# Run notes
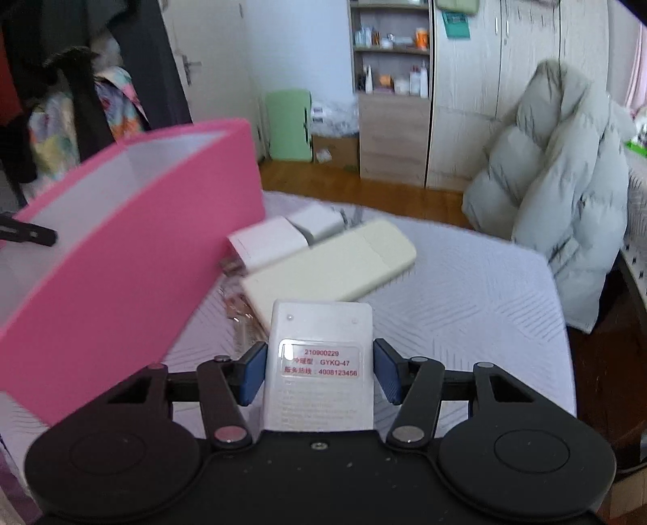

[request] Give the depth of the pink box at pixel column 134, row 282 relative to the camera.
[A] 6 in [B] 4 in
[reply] [A]
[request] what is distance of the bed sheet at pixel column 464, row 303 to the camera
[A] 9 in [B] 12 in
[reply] [A]
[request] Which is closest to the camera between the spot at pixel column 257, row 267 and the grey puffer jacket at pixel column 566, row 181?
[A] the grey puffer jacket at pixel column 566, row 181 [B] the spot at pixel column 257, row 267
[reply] [B]
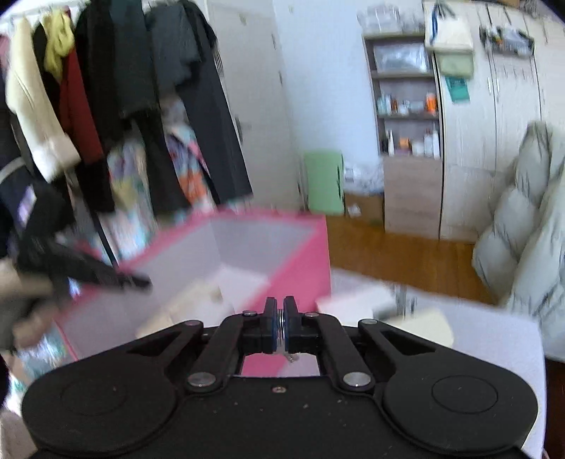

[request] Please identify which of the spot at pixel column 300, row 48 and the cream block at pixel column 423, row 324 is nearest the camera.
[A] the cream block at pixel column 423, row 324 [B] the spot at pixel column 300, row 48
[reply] [A]
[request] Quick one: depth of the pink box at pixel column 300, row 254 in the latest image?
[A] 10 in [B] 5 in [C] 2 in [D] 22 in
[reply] [A]
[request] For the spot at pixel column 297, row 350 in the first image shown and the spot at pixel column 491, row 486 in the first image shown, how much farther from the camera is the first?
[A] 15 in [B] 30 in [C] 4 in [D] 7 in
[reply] [C]
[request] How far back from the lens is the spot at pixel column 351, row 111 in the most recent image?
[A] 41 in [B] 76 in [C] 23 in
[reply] [B]
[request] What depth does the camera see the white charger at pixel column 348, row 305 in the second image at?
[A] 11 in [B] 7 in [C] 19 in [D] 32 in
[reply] [A]
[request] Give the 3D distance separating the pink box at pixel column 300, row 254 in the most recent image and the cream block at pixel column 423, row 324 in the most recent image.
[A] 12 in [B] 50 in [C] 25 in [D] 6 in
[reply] [D]
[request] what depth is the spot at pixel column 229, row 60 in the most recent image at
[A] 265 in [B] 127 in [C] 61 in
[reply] [C]
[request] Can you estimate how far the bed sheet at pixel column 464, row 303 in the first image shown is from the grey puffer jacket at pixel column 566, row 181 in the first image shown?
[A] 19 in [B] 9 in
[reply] [A]
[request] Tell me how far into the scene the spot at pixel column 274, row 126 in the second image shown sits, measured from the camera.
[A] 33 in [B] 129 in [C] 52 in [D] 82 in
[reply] [D]
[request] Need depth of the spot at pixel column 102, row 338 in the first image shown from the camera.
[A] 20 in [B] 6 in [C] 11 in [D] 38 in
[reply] [B]
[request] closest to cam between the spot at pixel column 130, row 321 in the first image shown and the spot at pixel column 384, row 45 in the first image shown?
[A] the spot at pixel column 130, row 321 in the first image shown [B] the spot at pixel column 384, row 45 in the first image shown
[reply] [A]
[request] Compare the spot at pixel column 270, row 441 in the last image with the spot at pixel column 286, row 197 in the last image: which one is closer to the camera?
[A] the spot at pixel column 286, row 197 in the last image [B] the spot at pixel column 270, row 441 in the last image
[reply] [B]
